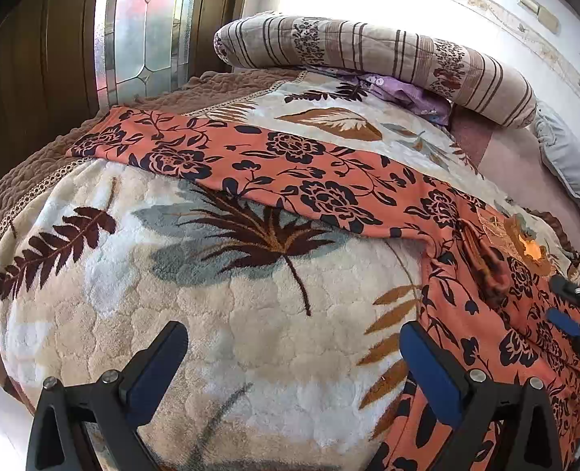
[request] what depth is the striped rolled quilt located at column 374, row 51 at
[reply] It's roughly 0.36 m from the lens.
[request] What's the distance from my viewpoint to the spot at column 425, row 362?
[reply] Close to 0.08 m.
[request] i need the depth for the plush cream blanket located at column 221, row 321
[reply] I'd estimate 0.13 m.
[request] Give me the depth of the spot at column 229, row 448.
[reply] Around 0.08 m.
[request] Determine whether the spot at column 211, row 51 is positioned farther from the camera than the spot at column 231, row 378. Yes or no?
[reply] yes
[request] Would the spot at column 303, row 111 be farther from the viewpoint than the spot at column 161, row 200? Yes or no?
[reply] yes
